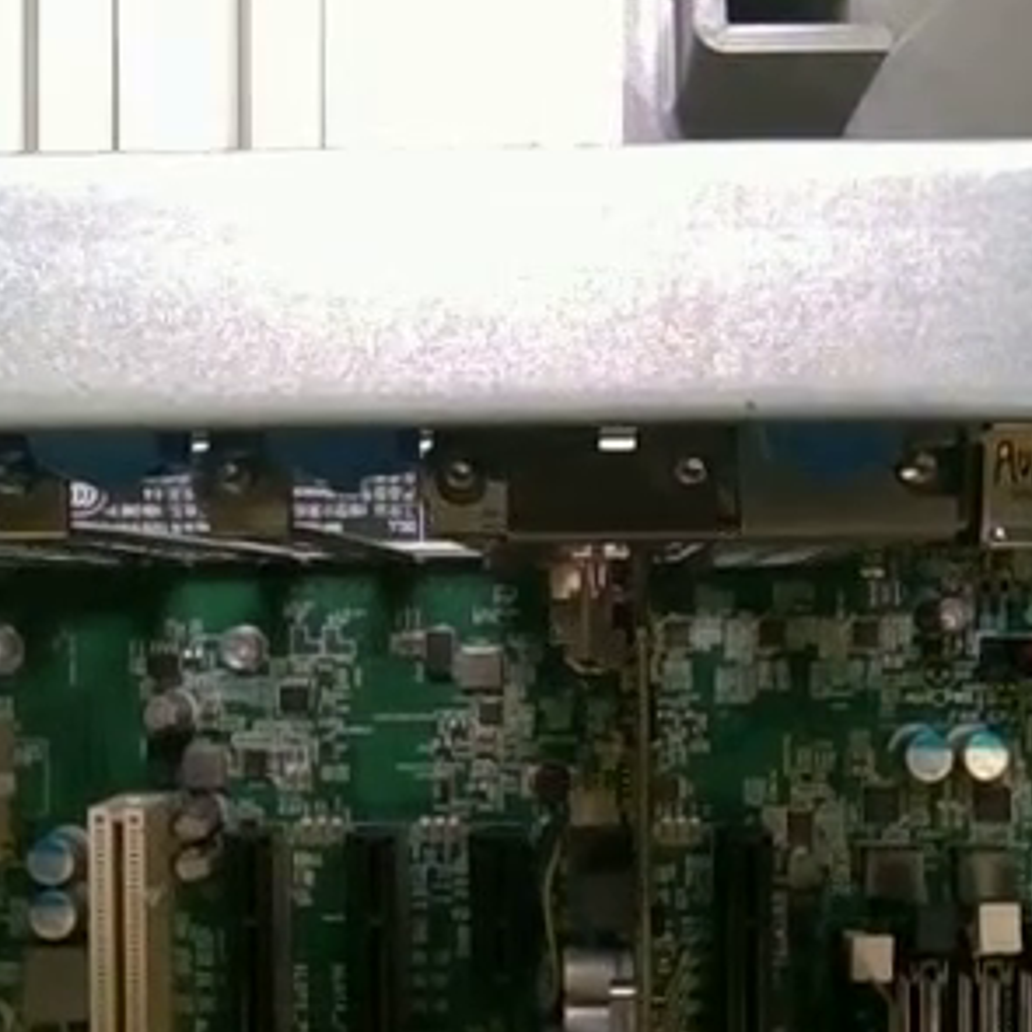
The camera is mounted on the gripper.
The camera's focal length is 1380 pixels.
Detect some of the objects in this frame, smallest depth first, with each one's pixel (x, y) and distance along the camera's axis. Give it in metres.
- cylindrical capacitor: [981, 753]; 0.224 m
- cylindrical capacitor: [925, 753]; 0.224 m
- cylindrical capacitor: [57, 858]; 0.228 m
- cylindrical capacitor: [57, 914]; 0.229 m

